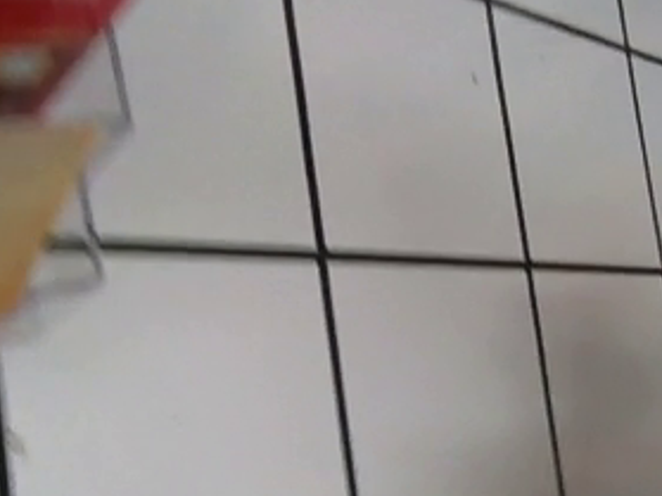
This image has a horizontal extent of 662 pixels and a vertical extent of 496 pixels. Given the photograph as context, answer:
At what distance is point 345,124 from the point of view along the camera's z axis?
28.8 cm

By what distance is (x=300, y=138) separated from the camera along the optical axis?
10.79 inches

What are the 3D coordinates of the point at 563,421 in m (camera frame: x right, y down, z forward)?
(0.083, 0.062, 0.331)

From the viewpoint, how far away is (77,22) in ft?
0.508

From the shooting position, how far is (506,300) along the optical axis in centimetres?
32.4

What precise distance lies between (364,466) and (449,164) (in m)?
0.110

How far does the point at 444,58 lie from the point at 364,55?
4.1 centimetres

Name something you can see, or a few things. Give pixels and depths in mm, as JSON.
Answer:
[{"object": "tray", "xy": [115, 96], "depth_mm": 235}]

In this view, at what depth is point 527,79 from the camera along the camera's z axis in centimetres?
36.3

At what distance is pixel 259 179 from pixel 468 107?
104 mm

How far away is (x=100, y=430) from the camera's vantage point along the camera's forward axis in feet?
0.688

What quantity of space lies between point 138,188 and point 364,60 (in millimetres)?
99

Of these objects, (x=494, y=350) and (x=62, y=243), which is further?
(x=494, y=350)

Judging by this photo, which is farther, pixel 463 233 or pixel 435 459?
pixel 463 233

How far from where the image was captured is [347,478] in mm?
256

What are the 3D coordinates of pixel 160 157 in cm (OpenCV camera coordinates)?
(-4.3, -2.2, 23.9)

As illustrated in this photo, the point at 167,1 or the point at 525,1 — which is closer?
the point at 167,1

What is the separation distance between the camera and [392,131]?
0.303 metres
